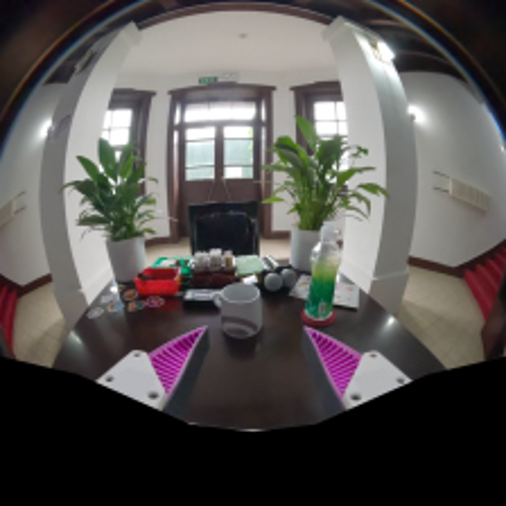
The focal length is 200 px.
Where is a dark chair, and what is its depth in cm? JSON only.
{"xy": [224, 229], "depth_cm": 108.0}
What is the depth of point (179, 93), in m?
2.46
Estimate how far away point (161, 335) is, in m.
0.39
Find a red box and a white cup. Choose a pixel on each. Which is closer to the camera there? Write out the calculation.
Red box: at (159, 283), depth ≈ 53.2 cm
White cup: at (240, 310), depth ≈ 37.9 cm
Depths: 37.9 < 53.2
Closer: white cup
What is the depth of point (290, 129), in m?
3.02
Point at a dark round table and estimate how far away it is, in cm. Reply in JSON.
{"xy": [249, 373], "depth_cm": 30.6}
